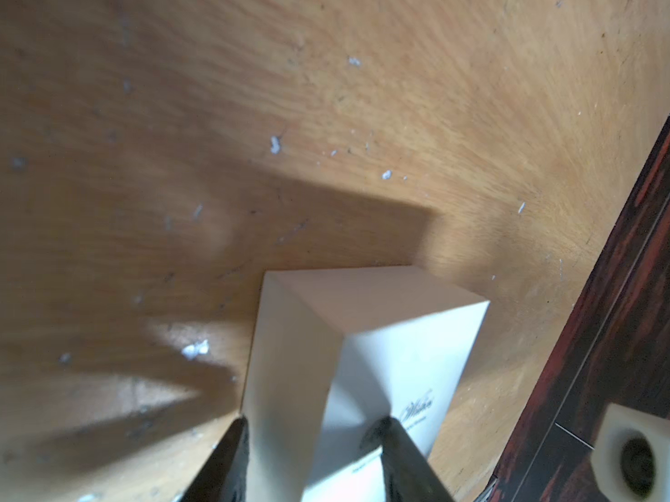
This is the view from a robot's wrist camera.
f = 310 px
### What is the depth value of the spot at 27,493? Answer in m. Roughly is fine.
0.06 m.

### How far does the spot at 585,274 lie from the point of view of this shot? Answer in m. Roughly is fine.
0.45 m.

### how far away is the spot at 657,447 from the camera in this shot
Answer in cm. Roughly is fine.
11 cm.

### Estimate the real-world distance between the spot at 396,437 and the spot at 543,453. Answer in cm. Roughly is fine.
60 cm.

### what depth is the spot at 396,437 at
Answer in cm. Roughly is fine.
9 cm.

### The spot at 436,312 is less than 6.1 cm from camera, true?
No.

